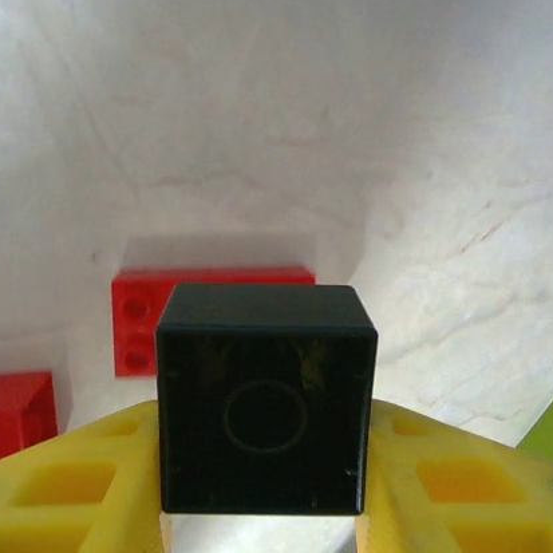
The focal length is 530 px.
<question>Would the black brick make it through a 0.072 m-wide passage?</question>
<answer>yes</answer>
